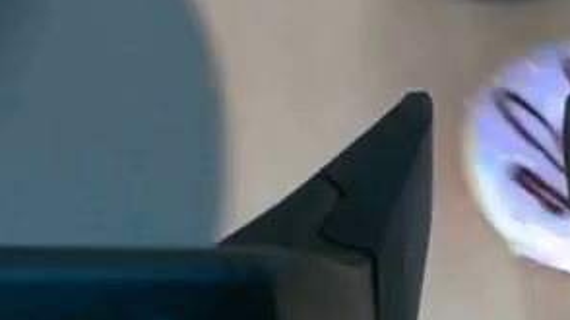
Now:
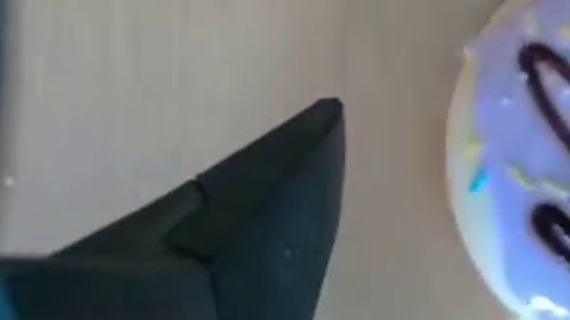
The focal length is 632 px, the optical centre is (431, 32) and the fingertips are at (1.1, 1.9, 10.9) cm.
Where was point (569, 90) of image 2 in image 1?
[524, 112]
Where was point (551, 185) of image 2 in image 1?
[518, 155]
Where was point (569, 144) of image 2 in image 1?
[527, 137]
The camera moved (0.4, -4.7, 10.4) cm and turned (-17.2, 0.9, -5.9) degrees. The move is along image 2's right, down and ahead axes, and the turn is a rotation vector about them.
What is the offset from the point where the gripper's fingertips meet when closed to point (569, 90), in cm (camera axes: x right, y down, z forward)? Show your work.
Match in image 1: (524, 112)
Lens distortion: small
Without the rotation = (524, 112) rotated by (17.2, -0.9, 5.9) degrees = (515, -70)
Shift in y = -70 - 90 = -160 px
Pixels from centre = -70 - 32 = -102 px
Depth = (focal length * move down - pixels from centre * move ahead) / shift = (632 * (-4.7) - (-102) * 10.4) / (-160) = (-2970.4 - (-1060.8)) / (-160) = -1909.6 / (-160) = 11.9 cm
Right of the camera = (x - centre x) * depth / focal length = (569 - 431) * 11.9 / 632 = 2.6 cm
Down from the camera = (y - centre y) * depth / focal length = (90 - 32) * 11.9 / 632 = 1.1 cm
From the fingertips = (right, down, depth) - fingertips = (2.6, 1.1, 11.9) - (1.1, 1.9, 10.9) = (1.5, -0.8, 1.0) cm
Between the fingers? maybe
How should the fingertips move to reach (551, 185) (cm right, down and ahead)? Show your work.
Match in image 1: (518, 155)
Lens distortion: small
Without the rotation = (518, 155) rotated by (17.2, -0.9, 5.9) degrees = (504, -29)
Shift in y = -29 - 185 = -214 px
Pixels from centre = -29 - 32 = -61 px
Depth = (focal length * move down - pixels from centre * move ahead) / shift = (632 * (-4.7) - (-61) * 10.4) / (-214) = (-2970.4 - (-634.4)) / (-214) = -2336 / (-214) = 10.9 cm
Right of the camera = (x - centre x) * depth / focal length = (551 - 431) * 10.9 / 632 = 2.1 cm
Down from the camera = (y - centre y) * depth / focal length = (185 - 32) * 10.9 / 632 = 2.6 cm
From the fingertips = (right, down, depth) - fingertips = (2.1, 2.6, 10.9) - (1.1, 1.9, 10.9) = (1.0, 0.7, 0.0) cm
Between the fingers? yes
